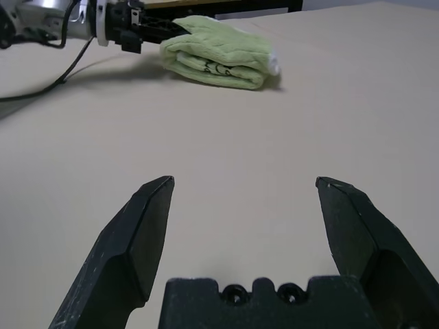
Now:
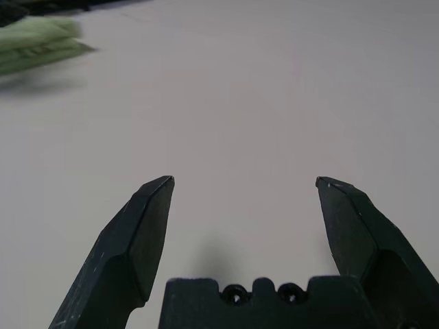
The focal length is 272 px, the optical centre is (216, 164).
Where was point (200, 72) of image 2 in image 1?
[318, 79]
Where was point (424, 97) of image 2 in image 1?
out of view
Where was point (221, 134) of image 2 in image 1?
[334, 142]
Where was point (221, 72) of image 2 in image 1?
[341, 82]
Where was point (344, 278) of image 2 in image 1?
on the gripper
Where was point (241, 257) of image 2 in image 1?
hidden
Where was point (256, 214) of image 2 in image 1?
hidden
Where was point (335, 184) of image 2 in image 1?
on the gripper
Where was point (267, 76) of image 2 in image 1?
[392, 93]
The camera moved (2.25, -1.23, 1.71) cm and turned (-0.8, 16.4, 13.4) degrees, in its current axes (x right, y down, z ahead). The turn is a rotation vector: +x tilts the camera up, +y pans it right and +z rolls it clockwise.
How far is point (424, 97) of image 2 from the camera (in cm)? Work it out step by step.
Same point in image 1: out of view, so can't triangulate
Depth by eye ≈ 33.1 cm
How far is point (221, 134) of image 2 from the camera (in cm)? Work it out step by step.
Same point in image 1: (334, 142)
Lens distortion: small
Without the rotation = (334, 142) rotated by (0.8, -16.4, -13.4) degrees = (242, 124)
Shift in x = 242 − 221 = 21 px
Pixels from centre = 242 − 216 = 26 px
Depth = (focal length × move right − pixels from centre × move ahead) ÷ shift = (272 × 2.25 − 26 × 1.71) ÷ 21 = (612 − 44.46) ÷ 21 = 567.54 ÷ 21 = 27.0 cm
